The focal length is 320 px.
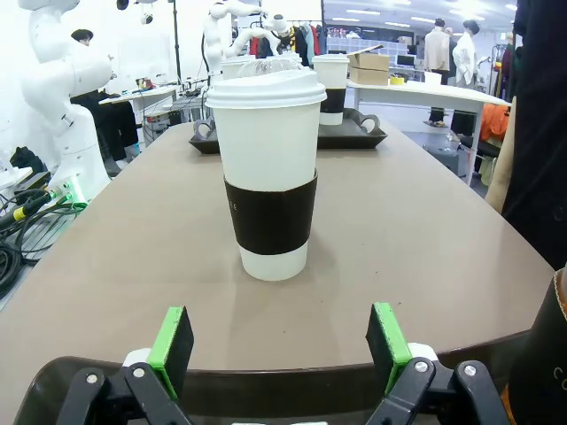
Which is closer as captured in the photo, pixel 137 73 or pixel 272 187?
pixel 272 187

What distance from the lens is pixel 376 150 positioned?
60.0cm

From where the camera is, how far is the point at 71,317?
234mm

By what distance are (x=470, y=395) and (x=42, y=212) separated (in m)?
0.870

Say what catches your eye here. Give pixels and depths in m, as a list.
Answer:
- white paper cup [271, 176]: 0.224 m

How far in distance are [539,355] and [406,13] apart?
6.113 meters

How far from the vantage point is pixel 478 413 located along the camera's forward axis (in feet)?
0.218

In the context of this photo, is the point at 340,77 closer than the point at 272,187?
No

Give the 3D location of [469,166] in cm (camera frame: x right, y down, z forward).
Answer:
(145.3, -41.8, 220.6)

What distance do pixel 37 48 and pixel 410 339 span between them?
98.3 centimetres

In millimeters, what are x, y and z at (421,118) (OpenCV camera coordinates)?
(2318, -1730, 4924)

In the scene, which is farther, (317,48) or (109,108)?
(317,48)

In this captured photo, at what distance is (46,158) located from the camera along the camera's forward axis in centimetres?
261.4

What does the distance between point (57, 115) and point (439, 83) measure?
2.244 meters

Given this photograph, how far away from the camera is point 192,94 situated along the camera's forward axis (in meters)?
2.448

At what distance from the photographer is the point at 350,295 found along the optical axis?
0.263m

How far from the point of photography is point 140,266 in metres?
0.301

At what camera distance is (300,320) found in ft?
0.789
